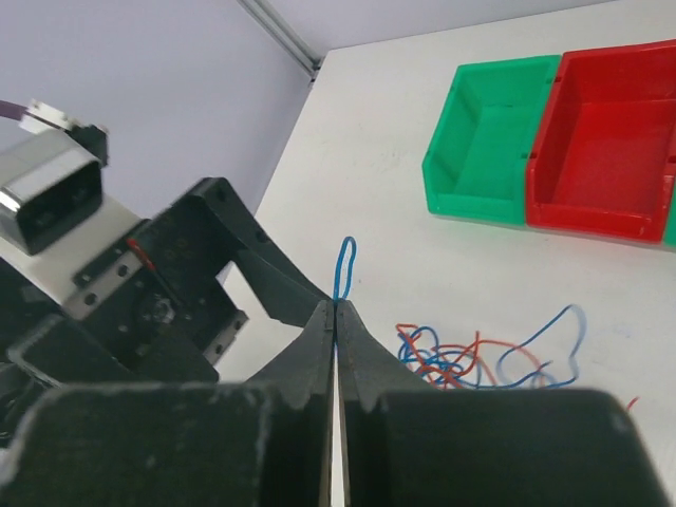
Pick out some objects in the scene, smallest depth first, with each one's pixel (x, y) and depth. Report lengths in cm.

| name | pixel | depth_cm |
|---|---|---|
| red plastic bin | [602, 161] | 44.5 |
| green plastic bin | [477, 154] | 54.1 |

